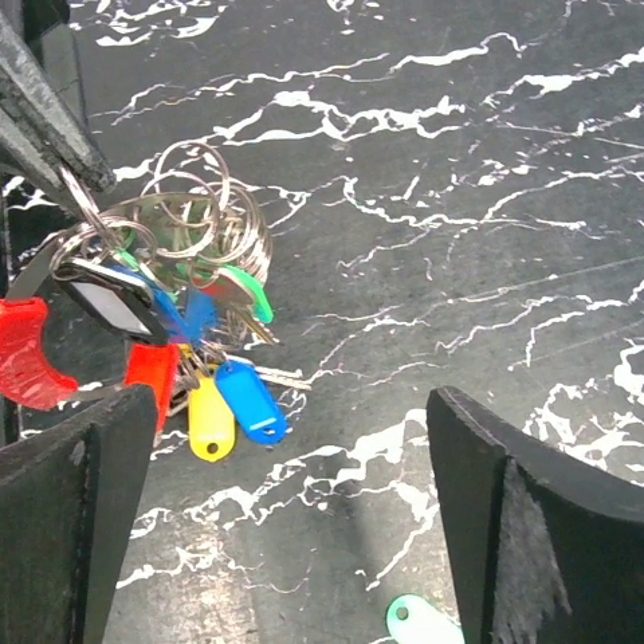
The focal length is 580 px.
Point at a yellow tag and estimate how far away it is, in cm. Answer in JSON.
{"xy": [209, 412], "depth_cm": 27.6}
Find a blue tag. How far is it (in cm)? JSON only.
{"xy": [244, 392], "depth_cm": 27.9}
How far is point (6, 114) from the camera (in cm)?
12.1
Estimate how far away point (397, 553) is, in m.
0.277
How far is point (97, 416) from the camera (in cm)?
11.5
